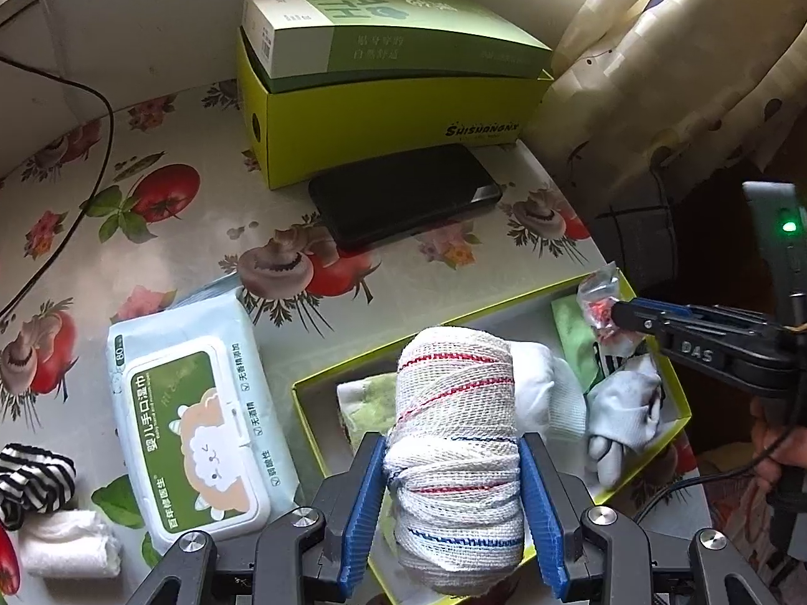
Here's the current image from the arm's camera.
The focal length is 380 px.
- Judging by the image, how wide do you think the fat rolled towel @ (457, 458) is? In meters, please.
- 0.038 meters
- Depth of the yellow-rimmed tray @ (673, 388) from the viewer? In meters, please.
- 0.295 meters
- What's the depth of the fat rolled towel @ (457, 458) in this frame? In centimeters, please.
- 9.8 centimeters
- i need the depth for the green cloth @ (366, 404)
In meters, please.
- 0.200 meters
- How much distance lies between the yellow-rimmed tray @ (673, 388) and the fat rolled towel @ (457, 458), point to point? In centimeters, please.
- 27.9 centimeters
